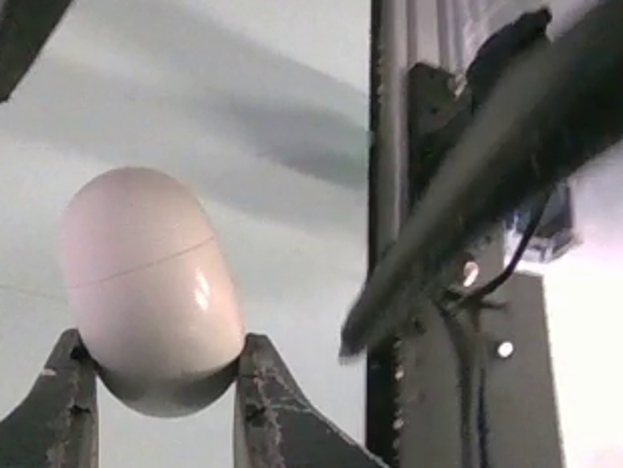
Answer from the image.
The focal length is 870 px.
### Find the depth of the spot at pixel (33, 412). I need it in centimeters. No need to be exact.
Roughly 10 centimeters.

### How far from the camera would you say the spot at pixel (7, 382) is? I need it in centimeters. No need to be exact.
Roughly 42 centimeters.

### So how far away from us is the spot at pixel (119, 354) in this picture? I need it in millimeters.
Roughly 120 millimeters.

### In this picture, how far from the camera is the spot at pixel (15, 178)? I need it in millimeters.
Roughly 484 millimeters.

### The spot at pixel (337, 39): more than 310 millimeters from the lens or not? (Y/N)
Y.

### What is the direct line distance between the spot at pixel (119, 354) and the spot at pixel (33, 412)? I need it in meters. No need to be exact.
Roughly 0.02 meters.

